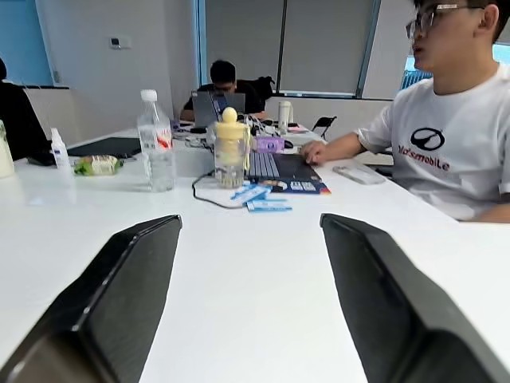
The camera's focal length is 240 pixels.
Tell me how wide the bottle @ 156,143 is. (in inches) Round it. 3
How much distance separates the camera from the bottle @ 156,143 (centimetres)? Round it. 56
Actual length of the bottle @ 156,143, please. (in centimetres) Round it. 23
